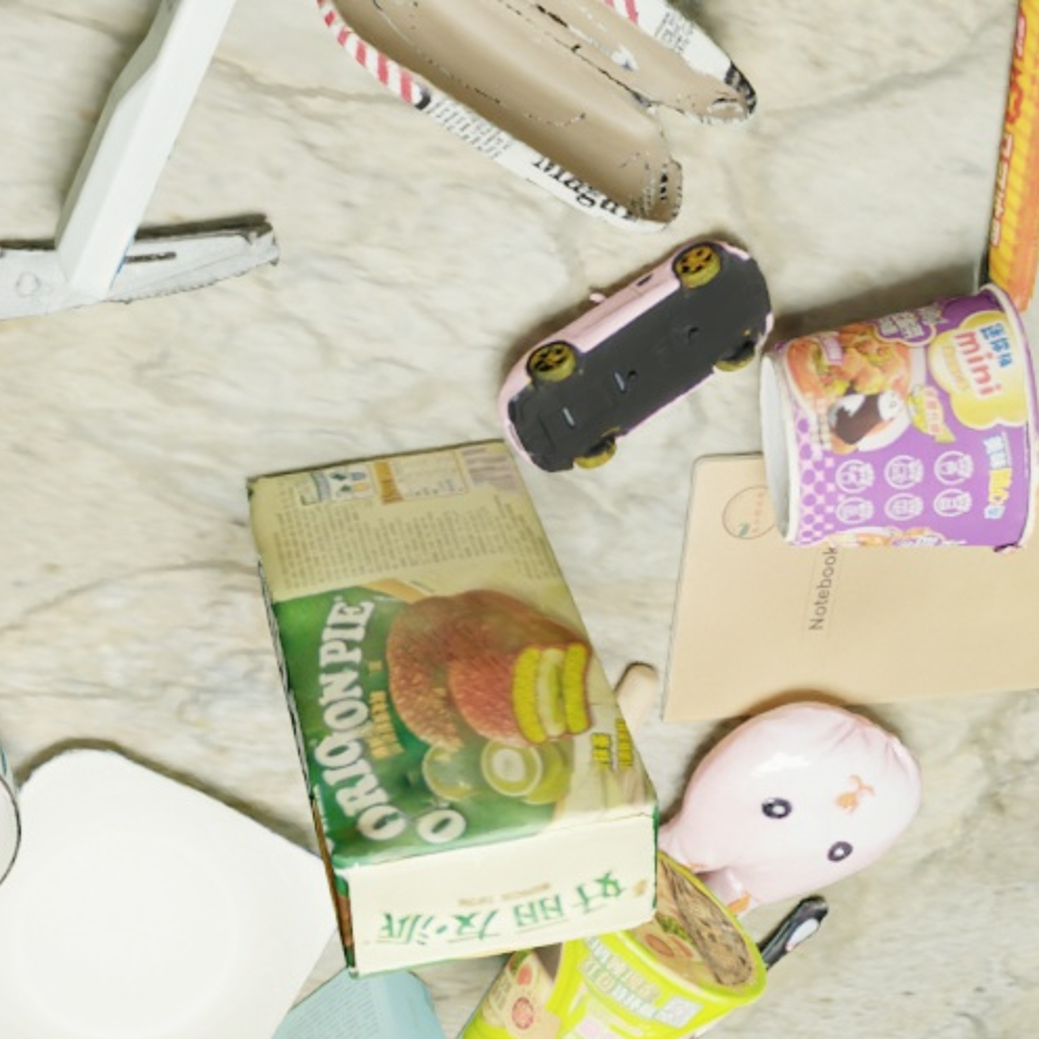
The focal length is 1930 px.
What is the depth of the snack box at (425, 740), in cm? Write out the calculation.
Edge pixels: (398, 453), (510, 953)
True size ≈ 19.6 cm
Apparent size = √((510 − 398)² + (953 − 453)²) = 512 px
Distance from the camera = focal length × true size / apparent size = 1930 × 19.6 / 512 = 73.9 cm
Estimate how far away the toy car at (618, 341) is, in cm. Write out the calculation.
Edge pixels: (511, 443), (763, 274)
True size ≈ 12.4 cm
Apparent size = √((763 − 511)² + (443 − 274)²) = 303 px
Distance from the camera = focal length × true size / apparent size = 1930 × 12.4 / 303 = 79.0 cm
